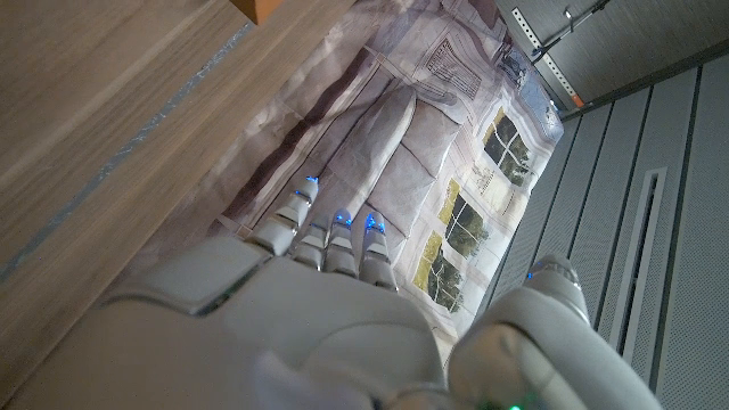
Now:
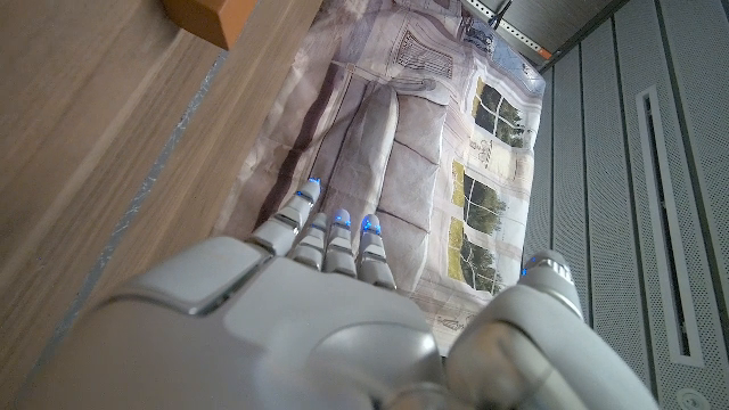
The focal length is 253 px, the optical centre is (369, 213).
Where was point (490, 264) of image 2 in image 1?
[456, 284]
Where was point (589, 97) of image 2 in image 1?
[604, 158]
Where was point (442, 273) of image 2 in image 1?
[408, 279]
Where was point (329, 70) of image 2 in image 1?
[359, 53]
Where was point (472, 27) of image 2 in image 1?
[509, 56]
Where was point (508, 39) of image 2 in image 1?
[546, 75]
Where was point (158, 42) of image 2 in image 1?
[195, 0]
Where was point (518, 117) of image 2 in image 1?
[526, 157]
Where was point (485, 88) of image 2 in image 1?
[504, 119]
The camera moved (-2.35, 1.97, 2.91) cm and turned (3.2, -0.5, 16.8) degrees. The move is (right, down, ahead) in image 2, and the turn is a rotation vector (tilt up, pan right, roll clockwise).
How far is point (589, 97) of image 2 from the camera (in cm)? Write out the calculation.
Match in image 1: (604, 158)
Lens distortion: small, but non-square pixels can throw off triangulation
Depth ≈ 161.5 cm
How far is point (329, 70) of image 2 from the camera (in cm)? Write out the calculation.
Match in image 1: (359, 53)
Lens distortion: small, but non-square pixels can throw off triangulation
Depth ≈ 70.7 cm
